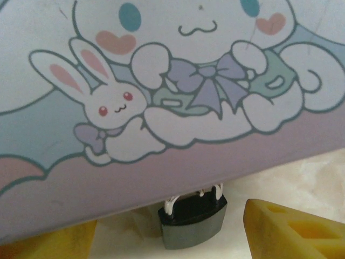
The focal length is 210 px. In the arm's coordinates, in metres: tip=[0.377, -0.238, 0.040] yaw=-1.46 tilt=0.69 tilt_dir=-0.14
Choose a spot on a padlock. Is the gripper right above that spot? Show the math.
Padlock: pixel (192, 220)
Where the gripper would land: (170, 208)
Error right in the image ≈ 0.009 m
Error up in the image ≈ -0.005 m
Image right, in the arm's axes = (cos(yaw), sin(yaw)) = (cos(-1.46), sin(-1.46)) = (0.111, -0.994)
Image up, in the arm's axes = (-sin(yaw), cos(yaw)) = (0.994, 0.111)
Move = error right · image right + error up · image up = 0.009 · (0.111, -0.994) + (-0.005) · (0.994, 0.111) = (-0.004, -0.010) m
Goal = tip + move = (0.377, -0.238) + (-0.004, -0.010) = (0.373, -0.248) m
Distance to move = √((-0.004)² + (-0.010)²) = 0.011 m
Lined up (within 0.02 m)? 0.011 < 0.02, so yes
